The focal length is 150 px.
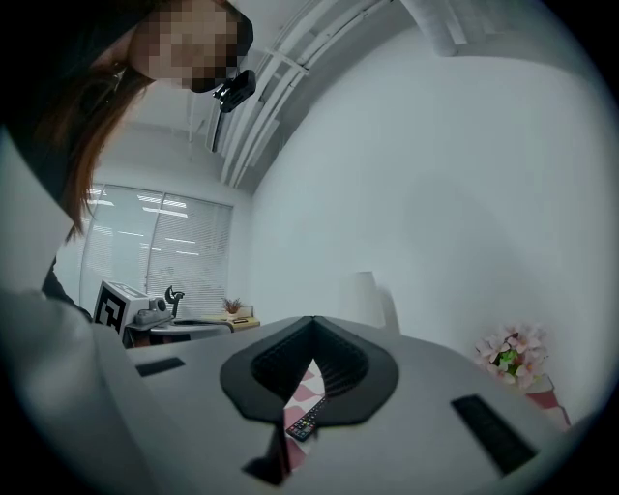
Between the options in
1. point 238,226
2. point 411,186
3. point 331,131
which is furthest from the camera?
point 238,226

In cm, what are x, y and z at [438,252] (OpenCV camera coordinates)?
(38.0, 2.3, 35.0)

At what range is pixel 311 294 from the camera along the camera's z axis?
797 millimetres

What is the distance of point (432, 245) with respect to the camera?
367 millimetres

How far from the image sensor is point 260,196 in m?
1.93

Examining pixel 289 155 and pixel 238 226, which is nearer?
pixel 289 155

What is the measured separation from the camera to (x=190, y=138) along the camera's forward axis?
4.705ft

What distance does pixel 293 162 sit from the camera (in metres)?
1.22

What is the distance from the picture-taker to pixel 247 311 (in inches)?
62.68

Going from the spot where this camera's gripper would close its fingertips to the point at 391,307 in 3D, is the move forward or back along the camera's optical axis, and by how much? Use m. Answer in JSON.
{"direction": "forward", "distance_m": 0.341}

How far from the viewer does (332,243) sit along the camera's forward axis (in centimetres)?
72.2

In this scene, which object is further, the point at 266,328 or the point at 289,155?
the point at 289,155

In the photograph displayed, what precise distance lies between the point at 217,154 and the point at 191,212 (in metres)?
1.19

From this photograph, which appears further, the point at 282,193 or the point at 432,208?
the point at 282,193

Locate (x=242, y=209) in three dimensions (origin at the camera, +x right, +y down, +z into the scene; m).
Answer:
(-1.089, -0.574, 2.195)

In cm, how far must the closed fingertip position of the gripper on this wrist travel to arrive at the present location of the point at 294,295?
88.3

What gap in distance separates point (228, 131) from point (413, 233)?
2.08m

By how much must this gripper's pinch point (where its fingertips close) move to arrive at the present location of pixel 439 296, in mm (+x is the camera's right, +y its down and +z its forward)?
(384, 97, 224)

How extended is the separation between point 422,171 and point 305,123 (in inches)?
50.15

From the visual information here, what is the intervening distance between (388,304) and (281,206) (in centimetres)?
112.6

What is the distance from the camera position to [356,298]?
399mm

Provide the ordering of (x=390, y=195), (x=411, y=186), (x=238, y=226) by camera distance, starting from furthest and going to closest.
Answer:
(x=238, y=226) → (x=390, y=195) → (x=411, y=186)

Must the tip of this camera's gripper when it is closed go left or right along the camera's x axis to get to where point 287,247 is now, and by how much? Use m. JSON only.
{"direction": "left", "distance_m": 0.162}

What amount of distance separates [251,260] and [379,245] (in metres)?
1.70

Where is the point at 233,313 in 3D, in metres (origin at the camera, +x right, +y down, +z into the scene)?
(-0.853, 0.769, 1.437)

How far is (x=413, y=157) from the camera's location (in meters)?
0.42

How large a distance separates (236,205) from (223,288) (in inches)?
50.61
